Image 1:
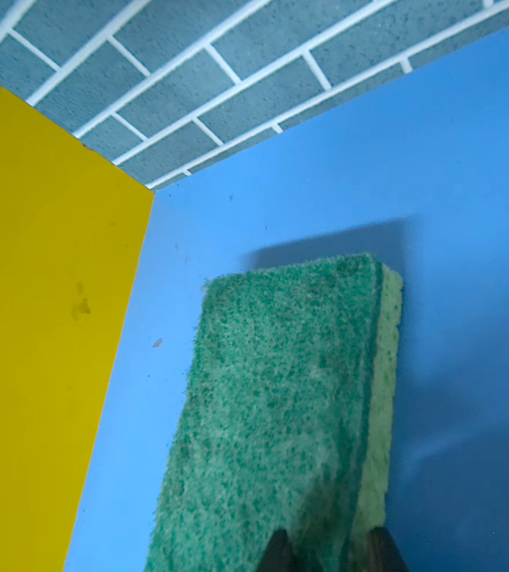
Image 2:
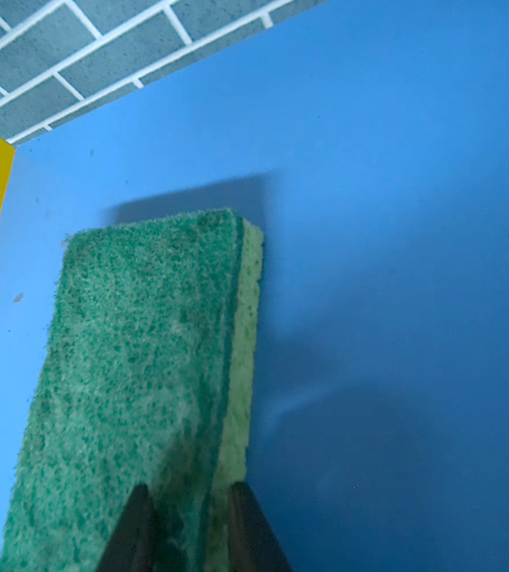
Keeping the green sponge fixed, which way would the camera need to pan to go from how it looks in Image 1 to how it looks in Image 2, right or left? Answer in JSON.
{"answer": "right"}
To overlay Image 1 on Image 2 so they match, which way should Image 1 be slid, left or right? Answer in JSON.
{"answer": "left"}
